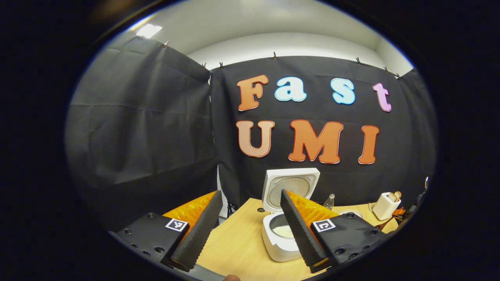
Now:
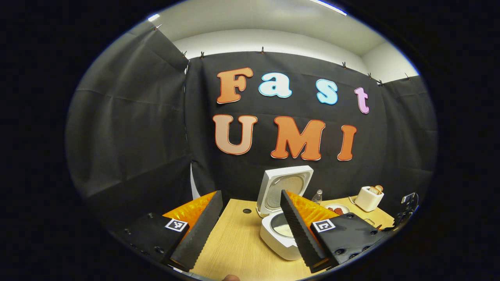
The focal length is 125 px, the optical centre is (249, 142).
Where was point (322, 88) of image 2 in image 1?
[337, 88]
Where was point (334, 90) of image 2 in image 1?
[350, 88]
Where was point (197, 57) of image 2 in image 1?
[217, 68]
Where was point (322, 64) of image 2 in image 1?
[335, 63]
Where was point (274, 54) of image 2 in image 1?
[287, 58]
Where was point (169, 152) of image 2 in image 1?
[197, 154]
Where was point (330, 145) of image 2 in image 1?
[350, 147]
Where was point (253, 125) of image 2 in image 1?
[271, 129]
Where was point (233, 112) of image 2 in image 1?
[253, 118]
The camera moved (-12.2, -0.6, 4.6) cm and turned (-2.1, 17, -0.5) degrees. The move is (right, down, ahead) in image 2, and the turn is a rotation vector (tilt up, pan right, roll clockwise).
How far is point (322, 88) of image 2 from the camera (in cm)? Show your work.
In image 1: (337, 88)
Lens distortion: too large to triangulate
Depth by eye ~ 71.2 cm
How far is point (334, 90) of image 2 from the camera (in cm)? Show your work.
In image 1: (350, 88)
Lens distortion: too large to triangulate
Depth by eye ~ 69.8 cm
